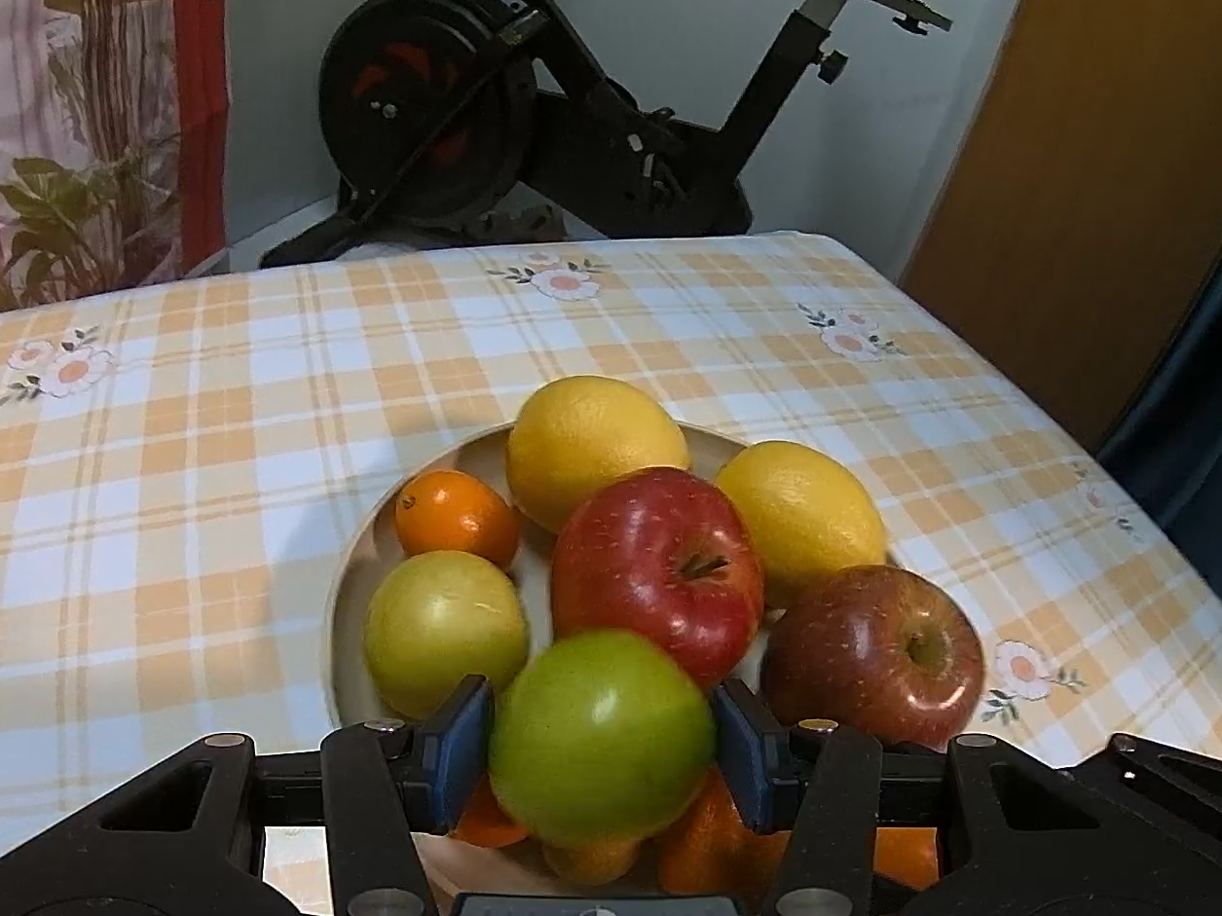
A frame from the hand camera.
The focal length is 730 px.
Q1. Sorting objects by depth in ascending order, with depth measured from the camera, which comes last, the green apple located at column 601, row 738 or the red apple located at column 654, row 558?
A) the red apple
B) the green apple
A1. A) the red apple

Q2. Viewed upside down, would the red apple located at column 654, row 558 look lower in the photo than the green apple located at column 601, row 738?
A) yes
B) no
A2. A) yes

Q3. Picture a shutter sliding down over the image from the top. Which gets covered first: the green apple located at column 601, row 738 or the red apple located at column 654, row 558?
A) the green apple
B) the red apple
A3. B) the red apple

